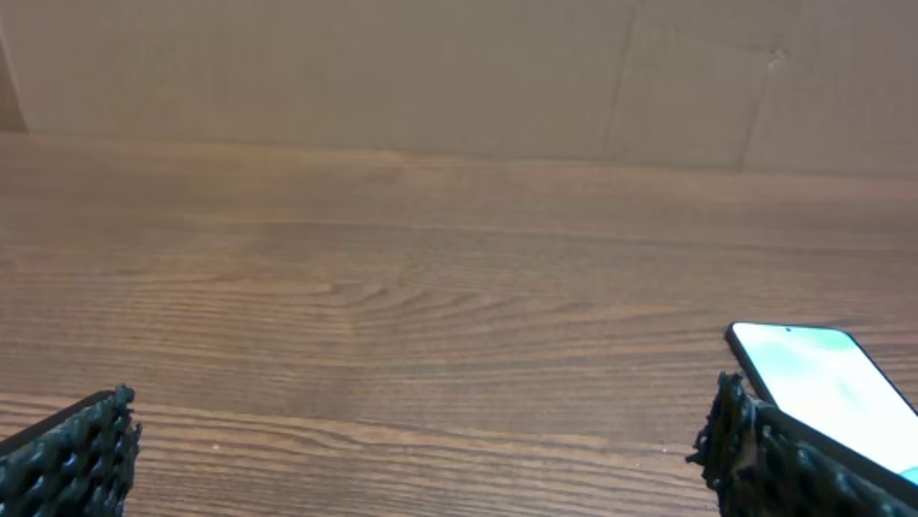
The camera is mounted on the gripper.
[request] Robot self-check: advance 0.07 meters in gripper direction; still short of the phone at column 812, row 373? Return a boolean.
[reply] true
[request] what sideways move puts the gripper in line with the phone at column 812, row 373 in m? No need to be exact.
[reply] right 0.24 meters
